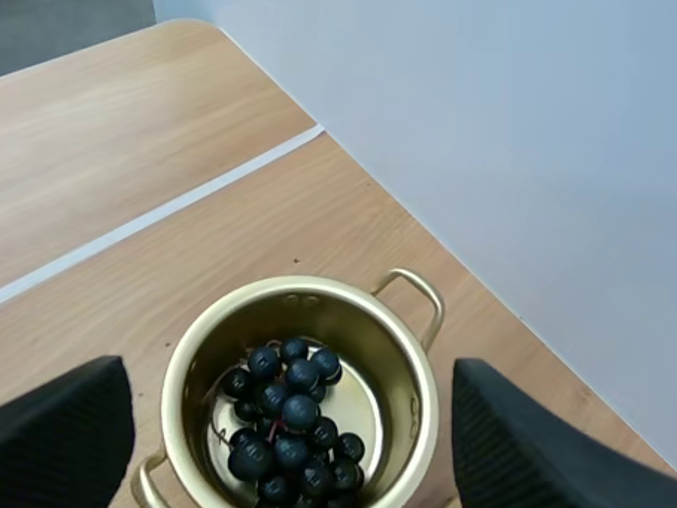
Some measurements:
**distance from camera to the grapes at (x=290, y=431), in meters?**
0.357m.

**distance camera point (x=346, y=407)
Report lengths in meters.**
0.414m.

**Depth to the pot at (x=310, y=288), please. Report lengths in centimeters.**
39.6cm.

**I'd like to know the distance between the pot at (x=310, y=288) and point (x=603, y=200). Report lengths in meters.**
0.198m.

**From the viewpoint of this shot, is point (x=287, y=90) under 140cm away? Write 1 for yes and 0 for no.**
1

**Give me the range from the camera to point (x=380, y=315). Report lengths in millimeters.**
391mm.

